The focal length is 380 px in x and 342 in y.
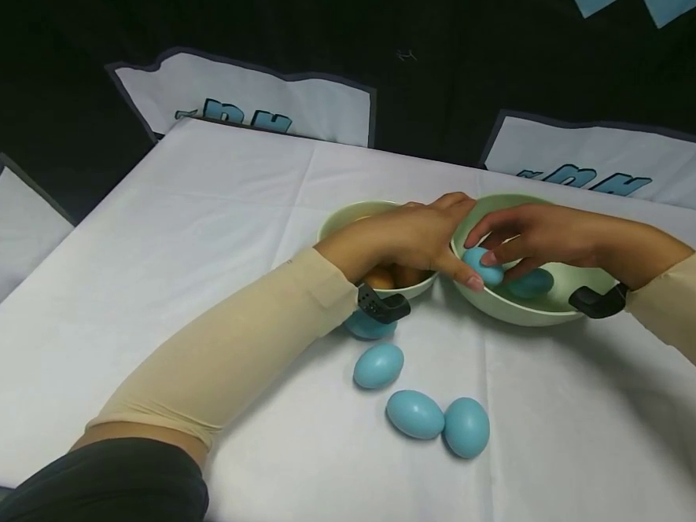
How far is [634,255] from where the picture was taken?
316mm

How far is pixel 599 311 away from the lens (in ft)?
1.182

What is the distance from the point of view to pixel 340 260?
345 mm

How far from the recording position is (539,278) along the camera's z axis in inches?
17.56

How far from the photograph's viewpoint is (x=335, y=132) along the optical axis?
2.163ft

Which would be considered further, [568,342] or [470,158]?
[470,158]

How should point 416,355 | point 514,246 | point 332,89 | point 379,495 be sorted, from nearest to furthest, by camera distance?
point 379,495
point 514,246
point 416,355
point 332,89

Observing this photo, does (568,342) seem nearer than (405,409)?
No

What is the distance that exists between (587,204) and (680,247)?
368mm

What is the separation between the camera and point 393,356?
399mm

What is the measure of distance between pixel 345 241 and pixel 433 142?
1.180 feet

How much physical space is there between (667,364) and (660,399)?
0.170ft

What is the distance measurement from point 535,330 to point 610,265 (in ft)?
0.481

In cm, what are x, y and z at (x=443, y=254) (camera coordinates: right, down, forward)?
(10.1, -0.8, 39.7)

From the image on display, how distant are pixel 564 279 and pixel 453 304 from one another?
15.5 centimetres

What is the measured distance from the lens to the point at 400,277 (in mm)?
443

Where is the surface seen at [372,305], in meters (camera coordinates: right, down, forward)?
(0.024, 0.048, 0.365)

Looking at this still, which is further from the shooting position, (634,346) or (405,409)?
(634,346)

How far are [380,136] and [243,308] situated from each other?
43.7cm

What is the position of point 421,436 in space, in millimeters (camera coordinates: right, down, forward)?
(72, 191, 365)

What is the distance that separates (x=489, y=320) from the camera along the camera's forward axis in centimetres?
45.9

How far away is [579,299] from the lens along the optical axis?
376 millimetres

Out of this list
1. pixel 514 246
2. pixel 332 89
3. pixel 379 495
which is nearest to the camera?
pixel 379 495
